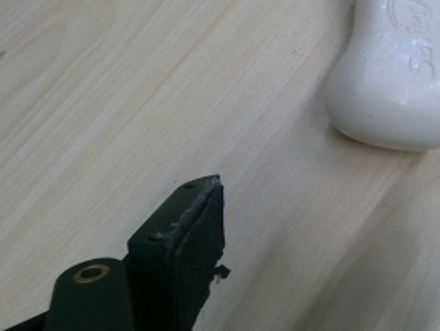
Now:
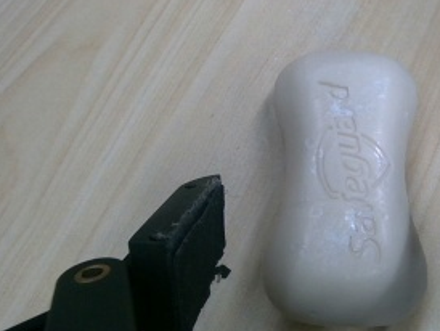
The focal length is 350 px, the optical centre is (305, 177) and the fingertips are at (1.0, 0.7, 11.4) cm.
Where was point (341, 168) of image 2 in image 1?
[407, 9]
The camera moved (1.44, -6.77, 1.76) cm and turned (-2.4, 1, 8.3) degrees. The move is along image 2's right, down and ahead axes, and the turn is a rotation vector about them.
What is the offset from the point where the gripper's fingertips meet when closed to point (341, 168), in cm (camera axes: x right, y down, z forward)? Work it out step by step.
Same point in image 1: (407, 9)
Lens distortion: small
With the camera's turn undone = (407, 9) rotated by (2.4, -1, -8.3) degrees = (376, -21)
Shift in y = -21 - 168 = -189 px
Pixels from centre = -21 - 177 = -198 px
Depth = (focal length · move down - pixels from centre · move ahead) / shift = (350 · (-6.77) - (-198) · 1.76) / (-189) = (-2369.5 - (-348.48)) / (-189) = -2021.02 / (-189) = 10.7 cm
Right of the camera = (x - centre x) · depth / focal length = (341 - 305) · 10.7 / 350 = 1.1 cm
Down from the camera = (y - centre y) · depth / focal length = (168 - 177) · 10.7 / 350 = -0.3 cm
Offset = (right, down, depth) - fingertips = (1.1, -0.3, 10.7) - (1.0, 0.7, 11.4) = (0.1, -1.0, -0.7) cm
If I closed now, would that point be between the fingertips? maybe
